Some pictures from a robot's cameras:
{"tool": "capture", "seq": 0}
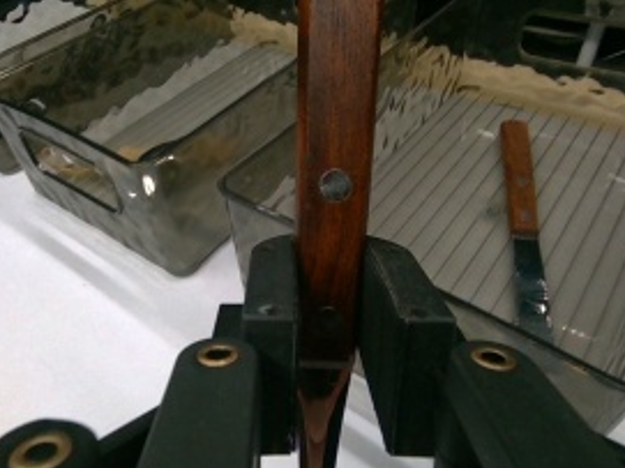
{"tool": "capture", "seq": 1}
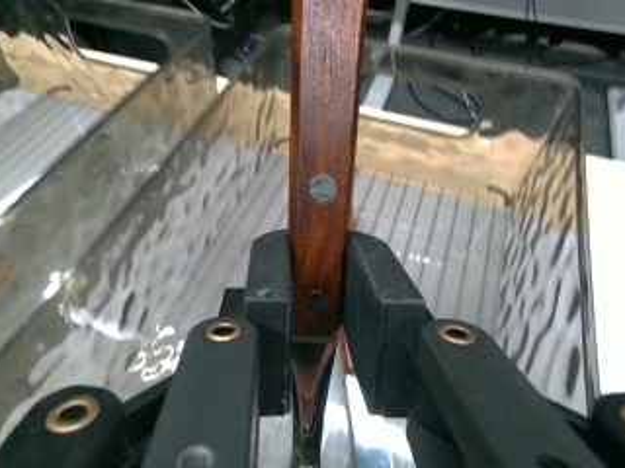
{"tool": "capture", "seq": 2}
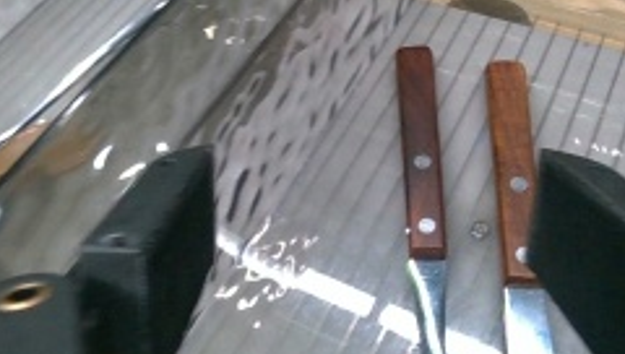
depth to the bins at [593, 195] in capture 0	11.5 in.
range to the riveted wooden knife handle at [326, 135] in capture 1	3.3 in.
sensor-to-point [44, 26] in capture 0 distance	18.5 in.
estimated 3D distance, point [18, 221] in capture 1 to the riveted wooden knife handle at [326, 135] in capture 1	5.0 in.
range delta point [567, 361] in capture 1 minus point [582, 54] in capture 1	-60.4 in.
